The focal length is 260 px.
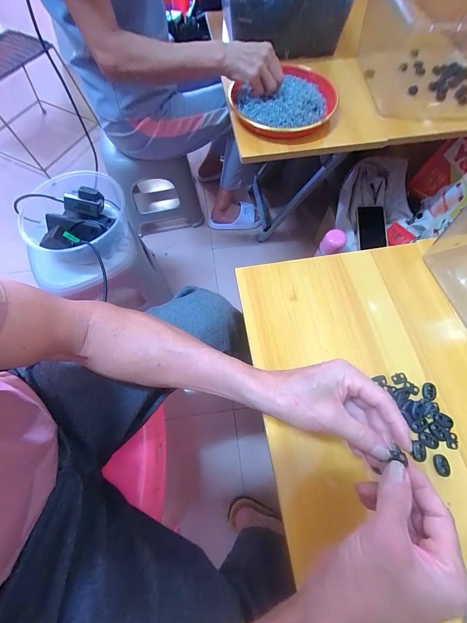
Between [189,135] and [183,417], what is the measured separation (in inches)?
32.16

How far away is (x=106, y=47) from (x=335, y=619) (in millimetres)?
787

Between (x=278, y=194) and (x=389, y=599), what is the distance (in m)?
1.06

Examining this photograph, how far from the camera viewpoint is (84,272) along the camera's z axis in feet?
2.10

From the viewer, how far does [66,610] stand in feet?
0.94

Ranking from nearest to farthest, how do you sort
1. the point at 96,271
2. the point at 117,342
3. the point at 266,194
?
the point at 117,342
the point at 96,271
the point at 266,194

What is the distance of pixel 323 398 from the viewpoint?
240 mm

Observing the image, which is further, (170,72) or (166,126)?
(166,126)

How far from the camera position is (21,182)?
1.29 metres

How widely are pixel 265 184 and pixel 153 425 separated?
91.7 centimetres

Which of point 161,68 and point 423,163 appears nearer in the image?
point 161,68

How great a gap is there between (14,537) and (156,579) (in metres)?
0.17

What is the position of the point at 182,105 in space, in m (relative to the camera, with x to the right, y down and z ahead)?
(-0.145, -0.585, 0.735)

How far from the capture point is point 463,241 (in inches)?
16.11

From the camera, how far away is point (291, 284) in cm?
38.5

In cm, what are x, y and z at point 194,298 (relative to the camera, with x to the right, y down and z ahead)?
(-5.5, -1.9, 36.1)

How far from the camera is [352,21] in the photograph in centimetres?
70.4

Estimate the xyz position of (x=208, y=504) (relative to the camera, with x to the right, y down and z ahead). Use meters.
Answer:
(-0.067, 0.515, 0.692)

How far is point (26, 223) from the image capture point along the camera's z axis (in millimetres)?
685

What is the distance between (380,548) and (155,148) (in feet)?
2.97

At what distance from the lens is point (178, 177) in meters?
0.88

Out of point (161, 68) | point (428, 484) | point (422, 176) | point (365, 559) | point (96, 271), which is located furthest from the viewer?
point (422, 176)

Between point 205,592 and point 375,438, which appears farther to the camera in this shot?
point 205,592
